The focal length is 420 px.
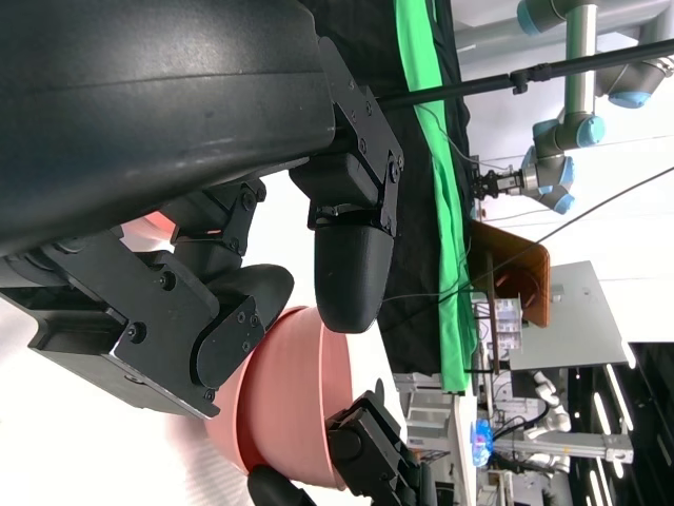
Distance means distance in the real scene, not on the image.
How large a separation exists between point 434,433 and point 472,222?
712 millimetres

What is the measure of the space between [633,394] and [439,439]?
4775 mm

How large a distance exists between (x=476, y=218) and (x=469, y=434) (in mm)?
730

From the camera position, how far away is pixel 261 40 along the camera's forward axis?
3.29 inches

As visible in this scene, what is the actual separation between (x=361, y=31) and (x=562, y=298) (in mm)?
1271

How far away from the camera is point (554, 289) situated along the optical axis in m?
1.618

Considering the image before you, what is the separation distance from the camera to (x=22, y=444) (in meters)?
0.174

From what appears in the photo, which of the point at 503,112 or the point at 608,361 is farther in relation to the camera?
the point at 503,112

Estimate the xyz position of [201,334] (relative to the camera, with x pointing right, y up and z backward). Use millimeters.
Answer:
(-35, -20, -103)

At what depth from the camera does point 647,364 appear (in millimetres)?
4679

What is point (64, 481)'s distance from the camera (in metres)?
0.190

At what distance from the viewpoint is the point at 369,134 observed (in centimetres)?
13.0

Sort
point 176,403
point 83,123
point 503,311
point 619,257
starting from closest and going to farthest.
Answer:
1. point 83,123
2. point 176,403
3. point 503,311
4. point 619,257

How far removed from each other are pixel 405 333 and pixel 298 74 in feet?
3.340

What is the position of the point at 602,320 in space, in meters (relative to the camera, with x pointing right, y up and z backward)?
(0.898, -0.234, -1.430)

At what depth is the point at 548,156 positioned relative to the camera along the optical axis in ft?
4.394

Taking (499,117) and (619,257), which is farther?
(619,257)

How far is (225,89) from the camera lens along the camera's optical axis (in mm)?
76

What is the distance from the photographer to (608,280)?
2.278 metres

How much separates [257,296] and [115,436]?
156 millimetres

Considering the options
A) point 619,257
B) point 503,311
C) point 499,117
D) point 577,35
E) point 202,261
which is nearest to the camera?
point 202,261

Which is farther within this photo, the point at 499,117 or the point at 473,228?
the point at 499,117

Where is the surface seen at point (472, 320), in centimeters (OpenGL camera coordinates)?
(36.4, -19.1, -117.4)
